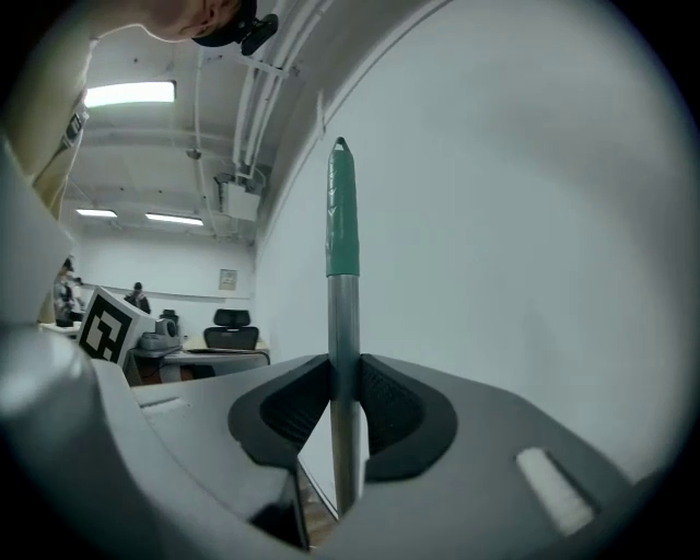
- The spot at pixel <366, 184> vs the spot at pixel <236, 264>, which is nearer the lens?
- From the camera's viewpoint, the closer of the spot at pixel <366, 184> and the spot at pixel <236, 264> is the spot at pixel <366, 184>.
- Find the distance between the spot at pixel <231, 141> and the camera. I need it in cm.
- In this image, the depth of the spot at pixel <231, 141> is roughly 174.2 centimeters.
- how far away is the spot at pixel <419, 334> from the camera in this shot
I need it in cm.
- In this image, the depth of the spot at pixel <419, 334> is roughly 31.0 centimeters.
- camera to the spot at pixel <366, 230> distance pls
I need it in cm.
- The camera is separated from the spot at pixel <366, 230> by 46.5 centimeters.
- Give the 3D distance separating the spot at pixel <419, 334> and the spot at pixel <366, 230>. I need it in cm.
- The estimated distance from the spot at pixel <366, 230> to the spot at pixel <419, 334> is 30.7 centimeters.
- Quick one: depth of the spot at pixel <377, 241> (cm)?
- From the viewpoint of this photo, the spot at pixel <377, 241> is 42.7 centimeters away.
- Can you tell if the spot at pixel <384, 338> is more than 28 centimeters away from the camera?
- yes
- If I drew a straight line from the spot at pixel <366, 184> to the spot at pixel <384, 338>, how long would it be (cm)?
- The 3D distance between the spot at pixel <366, 184> and the spot at pixel <384, 338> comes to 44.8 centimeters.
